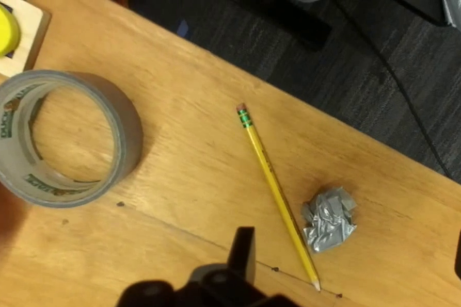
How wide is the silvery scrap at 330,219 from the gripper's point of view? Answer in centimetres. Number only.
4.8
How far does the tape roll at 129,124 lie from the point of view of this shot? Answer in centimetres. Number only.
27.0
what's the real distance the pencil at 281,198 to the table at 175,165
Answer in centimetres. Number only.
9.2
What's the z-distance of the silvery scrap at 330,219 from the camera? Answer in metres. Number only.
0.317
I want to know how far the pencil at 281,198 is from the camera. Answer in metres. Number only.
0.323
